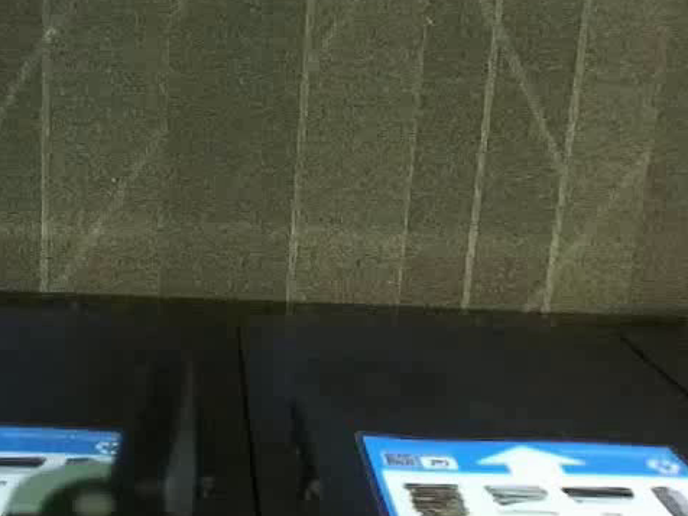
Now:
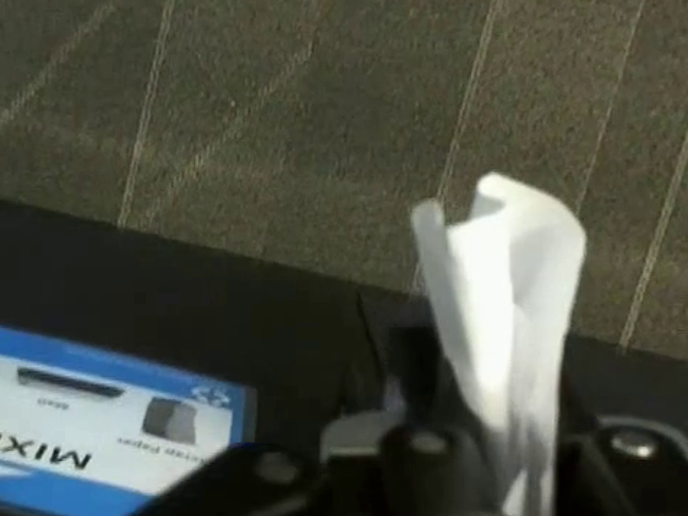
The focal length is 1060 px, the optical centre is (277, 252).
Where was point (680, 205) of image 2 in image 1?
[487, 192]
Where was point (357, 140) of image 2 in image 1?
[219, 190]
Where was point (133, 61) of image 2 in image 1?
[26, 161]
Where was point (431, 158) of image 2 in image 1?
[281, 191]
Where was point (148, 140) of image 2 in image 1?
[50, 221]
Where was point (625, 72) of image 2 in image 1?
[421, 97]
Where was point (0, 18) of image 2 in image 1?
out of view
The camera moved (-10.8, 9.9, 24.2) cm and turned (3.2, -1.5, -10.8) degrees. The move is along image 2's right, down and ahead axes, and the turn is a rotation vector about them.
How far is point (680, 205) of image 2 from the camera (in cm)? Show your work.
Same point in image 1: (487, 192)
Lens distortion: small
With the camera's turn undone = (487, 192) rotated by (-3.2, 1.5, 10.8) degrees = (518, 294)
Disparity in x = 518 - 680 = -162 px
Pixels from centre = 518 - 277 = 241 px
Depth = (focal length · move right - pixels from centre · move ahead) / disparity = (1060 · (-10.8) - 241 · 24.2) / (-162) = (-11448 - 5832.2) / (-162) = -17280.2 / (-162) = 106.7 cm
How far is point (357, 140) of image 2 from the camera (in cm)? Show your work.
Same point in image 1: (219, 190)
Lens distortion: small
With the camera's turn undone = (219, 190) rotated by (-3.2, 1.5, 10.8) degrees = (254, 242)
Disparity in x = 254 - 357 = -103 px
Pixels from centre = 254 - 277 = -23 px
Depth = (focal length · move right - pixels from centre · move ahead) / disparity = (1060 · (-10.8) - (-23) · 24.2) / (-103) = (-11448 - (-556.6)) / (-103) = -10891.4 / (-103) = 105.7 cm
